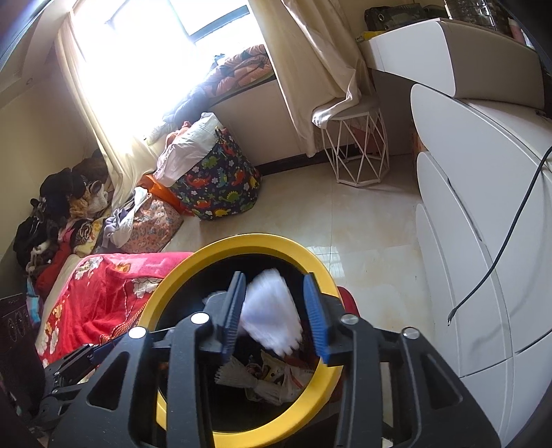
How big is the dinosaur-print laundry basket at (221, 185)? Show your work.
Real size: about 49.1 cm
Edges: (196, 215), (243, 155)
Apparent size = sqrt((243 - 196)^2 + (215 - 155)^2) = 76 px
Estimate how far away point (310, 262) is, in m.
0.218
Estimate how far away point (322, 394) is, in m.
0.116
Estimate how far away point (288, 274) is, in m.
0.259
